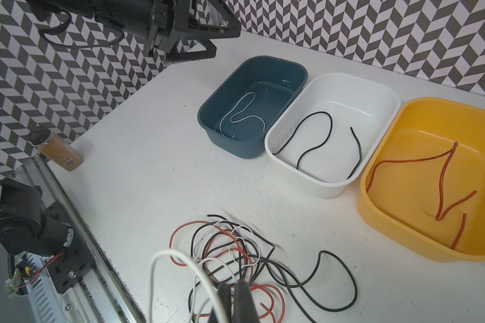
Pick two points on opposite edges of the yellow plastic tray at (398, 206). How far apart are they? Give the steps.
Physical size ≈ 27.0 cm
Opposite edges: (433, 97), (433, 260)
Apparent size = 260 - 97 = 163 px
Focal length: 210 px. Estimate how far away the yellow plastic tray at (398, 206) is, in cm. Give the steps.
Depth = focal length · physical size / apparent size = 210 · 27.0 / 163 = 34.8 cm
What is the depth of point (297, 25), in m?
0.614
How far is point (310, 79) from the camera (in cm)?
56.8
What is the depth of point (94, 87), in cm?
62.7
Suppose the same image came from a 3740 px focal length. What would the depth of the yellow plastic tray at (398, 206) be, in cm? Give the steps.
Depth = focal length · physical size / apparent size = 3740 · 27.0 / 163 = 619.5 cm
